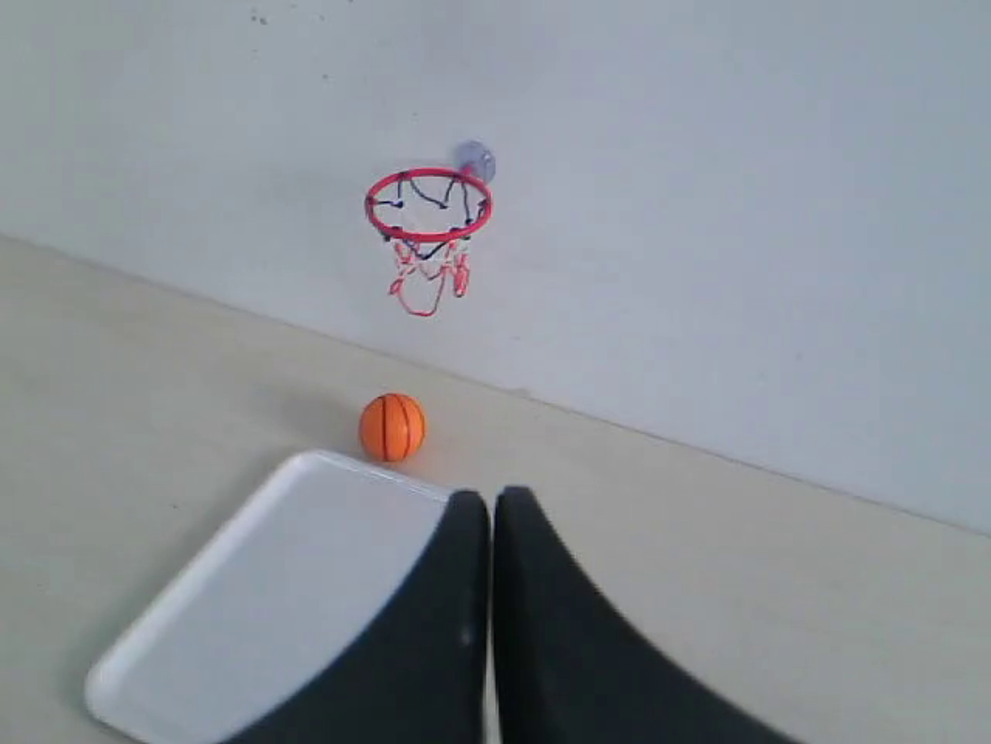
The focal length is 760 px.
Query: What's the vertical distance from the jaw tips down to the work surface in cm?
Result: Roughly 38.1 cm.
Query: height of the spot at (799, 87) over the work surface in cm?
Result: Roughly 34.2 cm.
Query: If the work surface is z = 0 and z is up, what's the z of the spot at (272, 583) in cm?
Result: Roughly 0.0 cm.
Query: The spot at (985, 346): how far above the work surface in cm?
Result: Roughly 18.2 cm.
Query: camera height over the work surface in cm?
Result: Roughly 47.3 cm.
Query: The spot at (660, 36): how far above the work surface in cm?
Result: Roughly 35.9 cm.
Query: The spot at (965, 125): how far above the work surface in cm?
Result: Roughly 33.7 cm.
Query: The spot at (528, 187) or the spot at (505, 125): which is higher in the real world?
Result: The spot at (505, 125).
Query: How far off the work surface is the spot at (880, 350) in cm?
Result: Roughly 15.6 cm.
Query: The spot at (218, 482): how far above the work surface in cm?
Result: Roughly 0.0 cm.
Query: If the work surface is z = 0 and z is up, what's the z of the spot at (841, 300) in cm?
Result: Roughly 19.1 cm.
